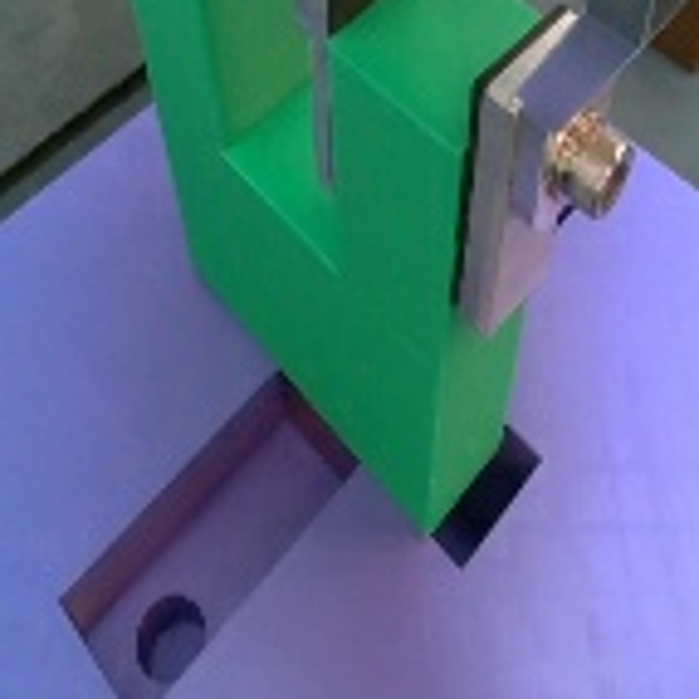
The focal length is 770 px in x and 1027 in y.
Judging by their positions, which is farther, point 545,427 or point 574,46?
point 545,427

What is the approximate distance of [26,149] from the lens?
34.0 centimetres

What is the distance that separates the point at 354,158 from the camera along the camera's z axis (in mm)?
144

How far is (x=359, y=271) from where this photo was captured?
16.1cm

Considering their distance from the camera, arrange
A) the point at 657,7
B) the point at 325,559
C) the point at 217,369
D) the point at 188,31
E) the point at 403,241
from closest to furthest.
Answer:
the point at 657,7
the point at 403,241
the point at 188,31
the point at 325,559
the point at 217,369

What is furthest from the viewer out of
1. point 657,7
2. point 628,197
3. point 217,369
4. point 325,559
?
point 628,197

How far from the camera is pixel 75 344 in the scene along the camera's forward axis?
0.229 meters

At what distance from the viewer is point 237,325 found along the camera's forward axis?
23.1cm

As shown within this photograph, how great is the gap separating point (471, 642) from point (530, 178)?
0.102 meters

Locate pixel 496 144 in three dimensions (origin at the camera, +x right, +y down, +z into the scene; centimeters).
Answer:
(2.2, -2.3, 11.5)

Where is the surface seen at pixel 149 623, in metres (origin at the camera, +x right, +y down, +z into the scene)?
(-0.056, 0.058, 0.216)

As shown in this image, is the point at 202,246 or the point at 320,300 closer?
the point at 320,300

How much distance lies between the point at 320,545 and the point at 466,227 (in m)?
0.088

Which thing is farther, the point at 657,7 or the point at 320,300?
the point at 320,300

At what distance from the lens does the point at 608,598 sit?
0.188 metres

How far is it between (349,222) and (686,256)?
0.441ft

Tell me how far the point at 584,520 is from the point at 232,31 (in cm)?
12.6

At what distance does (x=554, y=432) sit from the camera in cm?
21.0

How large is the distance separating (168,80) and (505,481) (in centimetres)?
12.5

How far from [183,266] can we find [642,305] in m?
0.142

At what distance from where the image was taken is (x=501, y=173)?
11.7cm

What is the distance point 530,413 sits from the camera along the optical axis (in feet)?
0.700

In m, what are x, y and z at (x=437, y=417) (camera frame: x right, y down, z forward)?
(0.019, 0.011, 0.166)
